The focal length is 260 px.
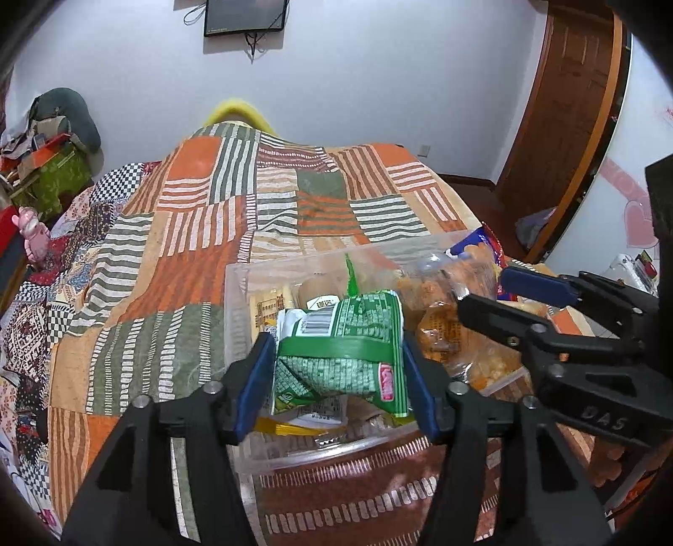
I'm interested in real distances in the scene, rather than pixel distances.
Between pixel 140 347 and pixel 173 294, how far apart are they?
8.1 cm

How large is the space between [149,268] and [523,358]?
0.49 metres

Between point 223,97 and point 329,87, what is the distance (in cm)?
58.6

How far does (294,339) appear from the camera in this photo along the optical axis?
10.3cm

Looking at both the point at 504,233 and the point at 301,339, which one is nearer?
the point at 301,339

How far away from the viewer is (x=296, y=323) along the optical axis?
10.8cm

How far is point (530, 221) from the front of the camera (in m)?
1.35

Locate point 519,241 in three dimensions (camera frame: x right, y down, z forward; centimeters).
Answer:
(124.6, -20.7, 145.2)

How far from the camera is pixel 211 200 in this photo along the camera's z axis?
455 mm

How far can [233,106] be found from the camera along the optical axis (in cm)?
108.5

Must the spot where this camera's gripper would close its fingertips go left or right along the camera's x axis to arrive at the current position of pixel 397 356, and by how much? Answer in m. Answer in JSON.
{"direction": "right", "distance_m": 0.024}

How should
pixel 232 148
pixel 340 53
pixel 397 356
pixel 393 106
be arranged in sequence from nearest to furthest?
pixel 397 356, pixel 232 148, pixel 340 53, pixel 393 106

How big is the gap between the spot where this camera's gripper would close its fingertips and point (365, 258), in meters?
0.10

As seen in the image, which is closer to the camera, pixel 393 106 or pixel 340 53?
pixel 340 53

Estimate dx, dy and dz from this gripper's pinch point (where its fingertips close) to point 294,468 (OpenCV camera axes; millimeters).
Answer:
(-32, 114, 20)

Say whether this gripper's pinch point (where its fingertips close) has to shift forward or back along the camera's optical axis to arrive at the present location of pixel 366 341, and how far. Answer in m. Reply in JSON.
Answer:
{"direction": "back", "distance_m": 0.033}

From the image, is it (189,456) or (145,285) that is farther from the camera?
(145,285)

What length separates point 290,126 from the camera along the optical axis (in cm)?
129.4

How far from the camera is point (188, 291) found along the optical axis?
26.7 cm

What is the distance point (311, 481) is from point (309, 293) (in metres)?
0.15

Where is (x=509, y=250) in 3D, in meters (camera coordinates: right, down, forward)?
(1.099, -0.137, 1.389)

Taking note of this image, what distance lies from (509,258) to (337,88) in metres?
1.34

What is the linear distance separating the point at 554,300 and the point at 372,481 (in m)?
0.18

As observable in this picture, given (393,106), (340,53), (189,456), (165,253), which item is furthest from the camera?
(393,106)

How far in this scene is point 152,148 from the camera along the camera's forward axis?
107.2cm

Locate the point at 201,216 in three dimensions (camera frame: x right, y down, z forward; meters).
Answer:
(-0.257, -0.104, 0.433)

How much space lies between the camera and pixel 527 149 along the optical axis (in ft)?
4.79
